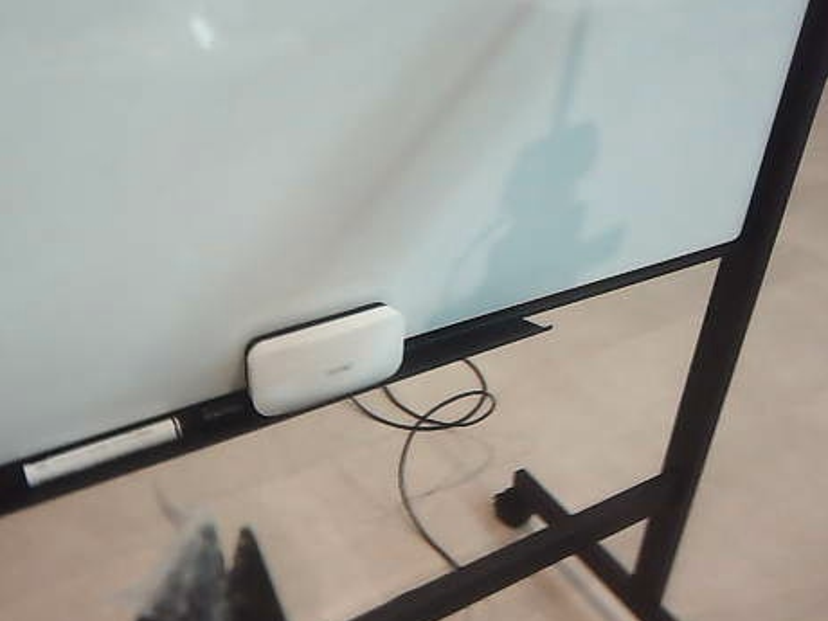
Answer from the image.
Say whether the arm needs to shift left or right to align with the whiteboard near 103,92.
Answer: left
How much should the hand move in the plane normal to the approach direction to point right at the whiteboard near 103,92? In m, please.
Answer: 0.109 m to the left, 0.080 m down
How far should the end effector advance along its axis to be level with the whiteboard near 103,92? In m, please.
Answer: 0.387 m
